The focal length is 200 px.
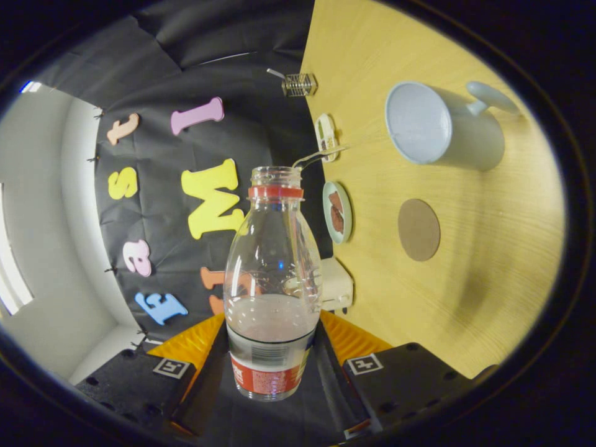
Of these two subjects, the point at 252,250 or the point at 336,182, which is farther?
the point at 336,182

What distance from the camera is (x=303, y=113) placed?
78.0cm

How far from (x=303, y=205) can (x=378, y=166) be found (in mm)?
480

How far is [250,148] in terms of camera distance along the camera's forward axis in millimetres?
804

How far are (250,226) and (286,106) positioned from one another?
904 millimetres

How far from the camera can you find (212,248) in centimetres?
87.1

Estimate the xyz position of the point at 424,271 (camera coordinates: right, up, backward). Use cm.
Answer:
(20.7, -8.4, -27.4)

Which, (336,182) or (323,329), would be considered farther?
(336,182)

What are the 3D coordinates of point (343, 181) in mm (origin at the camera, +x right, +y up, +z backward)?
(136, 142, -585)

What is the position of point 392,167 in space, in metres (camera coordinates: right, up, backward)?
(0.176, 0.115, -0.332)

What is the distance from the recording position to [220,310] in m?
0.92

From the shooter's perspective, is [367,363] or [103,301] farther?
[103,301]

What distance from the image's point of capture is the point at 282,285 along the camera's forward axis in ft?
0.32

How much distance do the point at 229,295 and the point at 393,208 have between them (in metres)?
0.34

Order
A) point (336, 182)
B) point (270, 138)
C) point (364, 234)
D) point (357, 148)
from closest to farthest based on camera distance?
point (357, 148) < point (364, 234) < point (336, 182) < point (270, 138)

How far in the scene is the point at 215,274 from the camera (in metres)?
0.89

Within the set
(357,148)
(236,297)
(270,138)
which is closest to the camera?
(236,297)

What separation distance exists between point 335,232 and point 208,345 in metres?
0.59

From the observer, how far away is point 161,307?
0.95 m

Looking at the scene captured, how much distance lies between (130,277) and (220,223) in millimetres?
838

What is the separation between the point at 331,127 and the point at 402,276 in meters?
0.47

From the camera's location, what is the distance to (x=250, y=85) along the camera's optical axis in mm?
755

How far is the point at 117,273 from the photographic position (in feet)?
3.11
